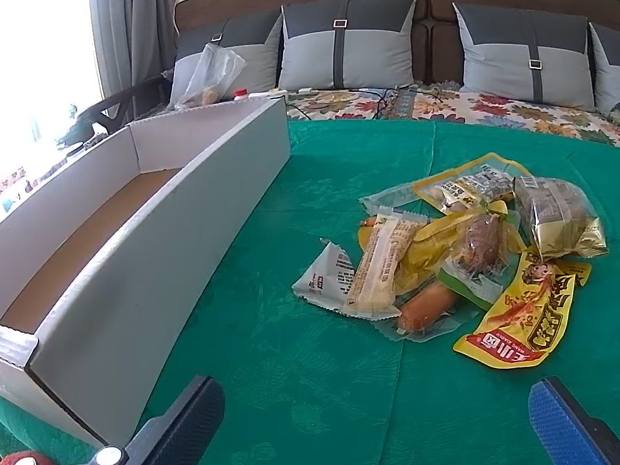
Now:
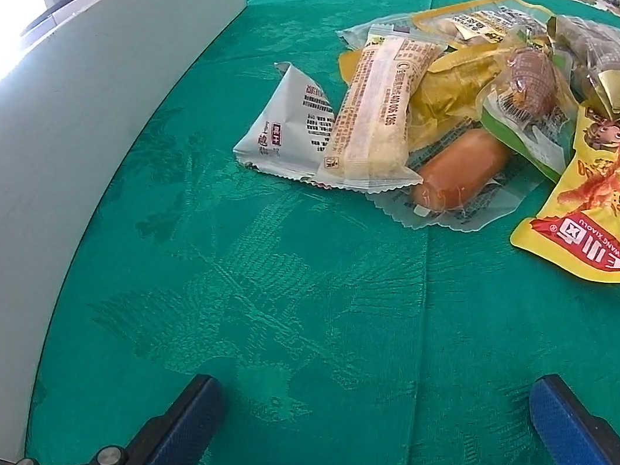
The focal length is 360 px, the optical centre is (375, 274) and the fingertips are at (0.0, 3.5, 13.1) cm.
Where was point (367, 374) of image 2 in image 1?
[363, 413]
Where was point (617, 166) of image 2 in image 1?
[537, 295]
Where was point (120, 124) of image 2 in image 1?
[206, 248]
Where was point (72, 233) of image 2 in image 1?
[178, 322]
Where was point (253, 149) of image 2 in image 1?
[305, 288]
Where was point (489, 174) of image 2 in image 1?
[444, 309]
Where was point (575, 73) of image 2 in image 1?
[524, 224]
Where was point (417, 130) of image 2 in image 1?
[405, 281]
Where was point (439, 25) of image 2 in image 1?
[431, 192]
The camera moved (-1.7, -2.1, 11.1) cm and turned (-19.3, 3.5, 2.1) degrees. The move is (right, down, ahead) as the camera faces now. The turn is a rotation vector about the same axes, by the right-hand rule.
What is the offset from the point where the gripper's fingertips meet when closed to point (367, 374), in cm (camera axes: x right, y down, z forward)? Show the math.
Same point in image 1: (363, 413)
Lens distortion: too large to triangulate
Depth: about 11.5 cm
Right of the camera = (x - centre x) * depth / focal length = (367 - 375) * 11.5 / 360 = -0.3 cm
Down from the camera = (y - centre y) * depth / focal length = (374 - 274) * 11.5 / 360 = 3.2 cm
Offset = (right, down, depth) - fingertips = (-0.3, 3.2, 11.5) - (0.0, 3.5, 13.1) = (-0.3, -0.3, -1.6) cm
Between the fingers? yes
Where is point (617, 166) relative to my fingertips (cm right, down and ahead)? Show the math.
Same point in image 1: (537, 295)
Lens distortion: too large to triangulate
Depth: about 15.3 cm
Right of the camera: about 12.9 cm
Down from the camera: about -5.7 cm
Offset = (right, down, depth) - fingertips = (12.9, -5.7, 15.3) - (0.0, 3.5, 13.1) = (12.9, -9.2, 2.2) cm
Between the fingers? no
